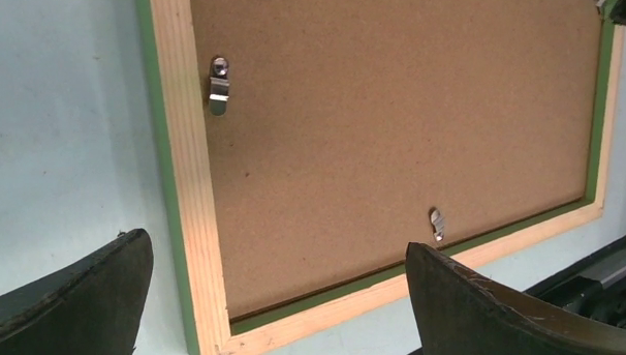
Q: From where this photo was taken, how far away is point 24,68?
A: 15.1 centimetres
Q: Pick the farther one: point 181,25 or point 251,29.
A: Point 251,29
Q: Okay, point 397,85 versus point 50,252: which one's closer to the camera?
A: Point 50,252
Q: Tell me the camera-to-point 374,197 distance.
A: 24.1 centimetres
